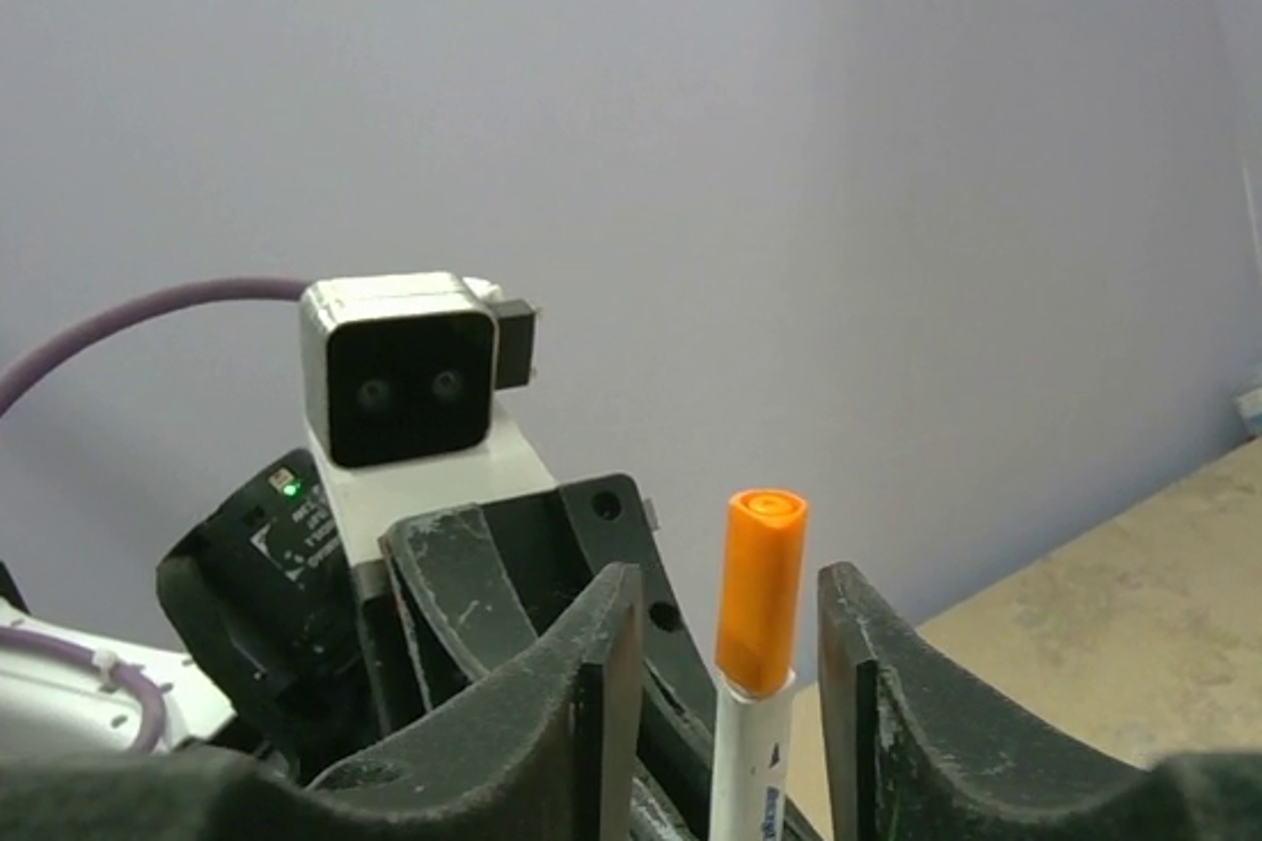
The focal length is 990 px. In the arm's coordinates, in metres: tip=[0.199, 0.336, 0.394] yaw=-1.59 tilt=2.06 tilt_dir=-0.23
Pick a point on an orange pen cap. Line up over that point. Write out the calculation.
Orange pen cap: pixel (759, 590)
Spot straight below the gripper: (729, 582)
Error right in the picture ≈ 0.004 m
Error up in the picture ≈ -0.003 m
Picture right, in the arm's axes = (cos(yaw), sin(yaw)) = (cos(-1.59), sin(-1.59)) = (-0.019, -1.000)
Picture up, in the arm's axes = (-sin(yaw), cos(yaw)) = (1.000, -0.019)
Move = error right * picture right + error up * picture up = 0.004 * (-0.019, -1.000) + (-0.003) * (1.000, -0.019) = (-0.003, -0.004) m
Target = tip + move = (0.199, 0.336) + (-0.003, -0.004) = (0.196, 0.332) m
Distance to move = sqrt((-0.003)^2 + (-0.004)^2) = 0.005 m
Lined up before the move (within 0.02 m)? 0.005 < 0.02, so yes
